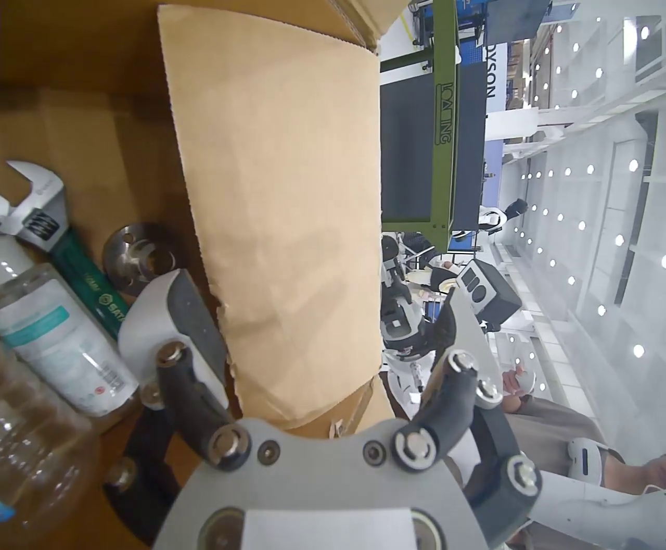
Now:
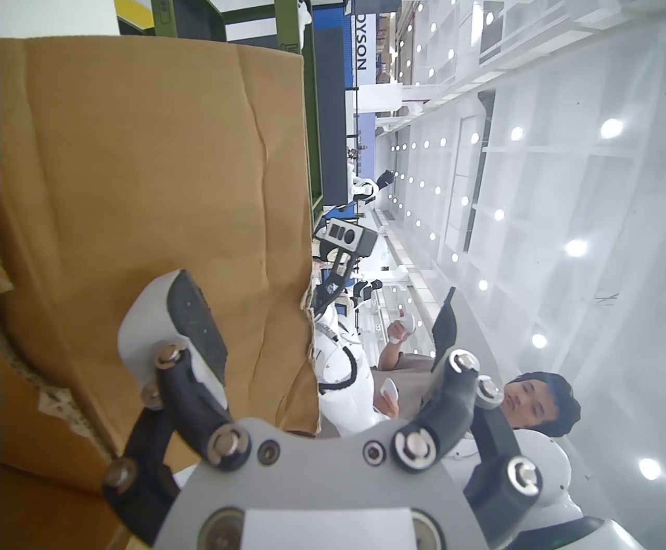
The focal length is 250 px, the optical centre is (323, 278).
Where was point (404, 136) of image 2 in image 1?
[538, 163]
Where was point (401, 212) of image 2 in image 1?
[530, 249]
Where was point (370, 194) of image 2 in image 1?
[496, 223]
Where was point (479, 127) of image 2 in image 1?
[638, 153]
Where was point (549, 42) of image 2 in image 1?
out of view
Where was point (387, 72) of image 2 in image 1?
[519, 97]
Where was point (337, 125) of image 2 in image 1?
[475, 152]
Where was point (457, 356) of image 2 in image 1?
on the gripper
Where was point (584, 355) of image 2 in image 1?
out of view
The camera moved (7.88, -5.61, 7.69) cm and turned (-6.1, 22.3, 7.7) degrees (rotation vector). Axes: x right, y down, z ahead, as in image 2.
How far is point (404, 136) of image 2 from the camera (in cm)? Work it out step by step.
Match in image 1: (538, 163)
Lens distortion: too large to triangulate
Estimated depth ≈ 737.0 cm
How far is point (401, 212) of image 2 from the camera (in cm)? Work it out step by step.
Match in image 1: (530, 249)
Lens distortion: too large to triangulate
Estimated depth ≈ 810.9 cm
